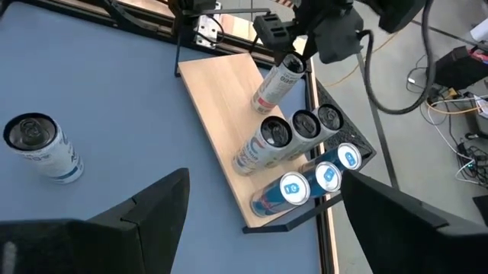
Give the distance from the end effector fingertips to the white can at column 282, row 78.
15.5 inches

